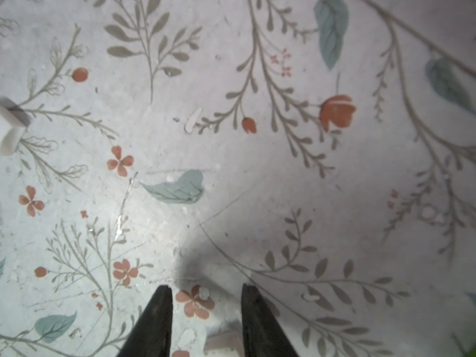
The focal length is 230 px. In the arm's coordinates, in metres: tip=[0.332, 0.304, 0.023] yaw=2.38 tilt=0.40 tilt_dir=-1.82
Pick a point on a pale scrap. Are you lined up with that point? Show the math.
Pale scrap: pixel (222, 343)
Going straight down, the gripper lands at: (211, 290)
Gap right in the picture ~ 0.005 m
Gap up in the picture ~ -0.024 m
Picture right, in the arm's axes = (cos(yaw), sin(yaw)) = (cos(2.38), sin(2.38)) = (-0.724, 0.690)
Picture up, in the arm's axes = (-sin(yaw), cos(yaw)) = (-0.690, -0.724)
Move = gap right * picture right + gap up * picture up = 0.005 * (-0.724, 0.690) + (-0.024) * (-0.690, -0.724) = (0.013, 0.021) m
Goal = tip + move = (0.332, 0.304) + (0.013, 0.021) = (0.345, 0.325) m
Distance to move = sqrt(0.013**2 + 0.021**2) = 0.025 m
Lined up (within 0.02 m)? 0.025 >= 0.02, so no
